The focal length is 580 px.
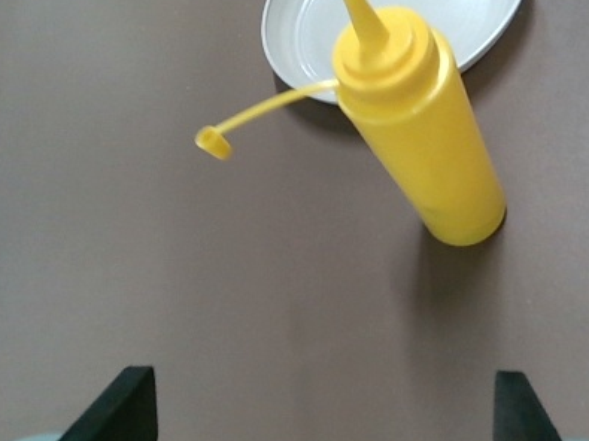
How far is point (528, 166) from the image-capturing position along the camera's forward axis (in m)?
0.314

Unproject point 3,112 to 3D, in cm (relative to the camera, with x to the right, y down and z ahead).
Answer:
(-27.7, -10.5, 58.4)

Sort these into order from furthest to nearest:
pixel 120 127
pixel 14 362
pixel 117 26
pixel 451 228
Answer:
pixel 117 26, pixel 120 127, pixel 14 362, pixel 451 228

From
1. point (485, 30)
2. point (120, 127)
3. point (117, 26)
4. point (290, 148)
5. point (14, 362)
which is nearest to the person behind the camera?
point (485, 30)

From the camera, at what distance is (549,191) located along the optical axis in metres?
0.303

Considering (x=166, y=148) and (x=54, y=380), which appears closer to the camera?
(x=54, y=380)

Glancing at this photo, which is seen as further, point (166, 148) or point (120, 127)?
point (120, 127)

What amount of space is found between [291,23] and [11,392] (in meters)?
0.328

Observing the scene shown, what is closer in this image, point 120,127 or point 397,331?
point 397,331

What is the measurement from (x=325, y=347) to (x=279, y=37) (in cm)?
23.0

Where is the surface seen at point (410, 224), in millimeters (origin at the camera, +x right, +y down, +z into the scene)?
(69, 2, 335)

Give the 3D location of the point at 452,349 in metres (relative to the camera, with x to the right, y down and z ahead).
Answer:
(0.082, 0.067, 0.296)

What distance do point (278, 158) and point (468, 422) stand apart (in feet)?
0.693

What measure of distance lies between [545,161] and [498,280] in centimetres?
7.4

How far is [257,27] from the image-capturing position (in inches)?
18.57

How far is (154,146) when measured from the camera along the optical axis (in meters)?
0.468

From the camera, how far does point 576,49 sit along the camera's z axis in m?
0.328

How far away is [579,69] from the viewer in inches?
12.69

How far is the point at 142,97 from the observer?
0.501m

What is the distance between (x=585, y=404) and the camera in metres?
0.257

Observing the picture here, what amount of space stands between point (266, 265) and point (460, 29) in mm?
200

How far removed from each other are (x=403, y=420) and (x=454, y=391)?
30 millimetres

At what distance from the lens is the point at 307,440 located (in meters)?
0.316
